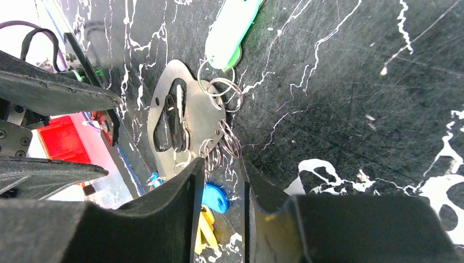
How far is the green tag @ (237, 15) from the end effector fingertips in mm? Just the number.
Answer:
84
